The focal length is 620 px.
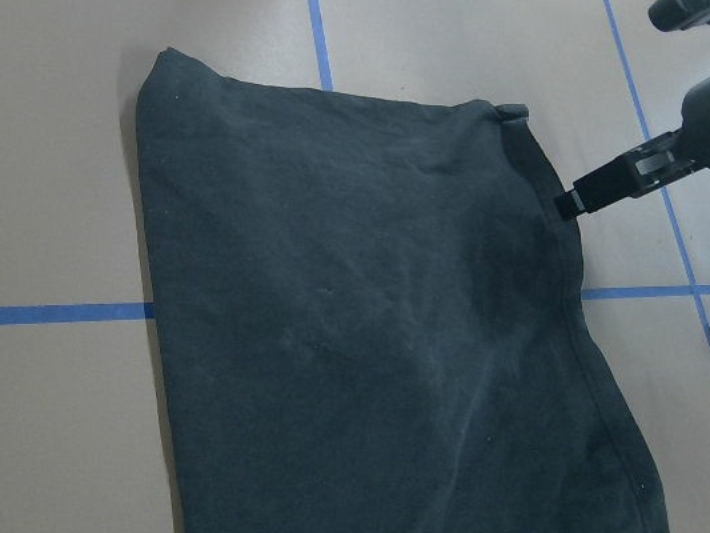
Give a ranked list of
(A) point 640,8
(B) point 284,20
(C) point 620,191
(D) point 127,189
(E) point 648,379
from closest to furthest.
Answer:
(D) point 127,189 → (C) point 620,191 → (B) point 284,20 → (E) point 648,379 → (A) point 640,8

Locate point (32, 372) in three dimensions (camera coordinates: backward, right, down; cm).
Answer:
(-33.0, -17.2, 5.7)

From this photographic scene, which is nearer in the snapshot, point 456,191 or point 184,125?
point 184,125

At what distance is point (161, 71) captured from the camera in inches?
15.65

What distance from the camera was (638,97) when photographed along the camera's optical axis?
70.5 cm

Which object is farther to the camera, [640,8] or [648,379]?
[640,8]

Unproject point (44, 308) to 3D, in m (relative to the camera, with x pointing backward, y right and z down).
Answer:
(-0.342, -0.172, 0.023)

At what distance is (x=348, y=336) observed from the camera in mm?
409

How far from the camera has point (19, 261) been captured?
0.343 metres

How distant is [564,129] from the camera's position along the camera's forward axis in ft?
2.039

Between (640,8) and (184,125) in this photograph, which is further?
(640,8)

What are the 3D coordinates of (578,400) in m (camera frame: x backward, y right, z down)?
(-0.501, 0.179, 0.107)

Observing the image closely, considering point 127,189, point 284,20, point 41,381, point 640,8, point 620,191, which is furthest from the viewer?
point 640,8

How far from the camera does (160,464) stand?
347 millimetres

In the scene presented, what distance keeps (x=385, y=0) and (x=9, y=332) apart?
0.413 meters

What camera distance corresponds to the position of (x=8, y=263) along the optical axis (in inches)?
13.38

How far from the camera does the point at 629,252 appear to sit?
2.001 feet

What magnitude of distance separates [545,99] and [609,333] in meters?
0.240

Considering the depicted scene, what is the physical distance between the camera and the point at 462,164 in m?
0.525

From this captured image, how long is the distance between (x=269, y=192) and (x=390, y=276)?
104 mm

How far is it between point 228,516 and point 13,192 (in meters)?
0.221

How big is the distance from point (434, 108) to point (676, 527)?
0.410 metres

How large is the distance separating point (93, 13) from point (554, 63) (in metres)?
0.454
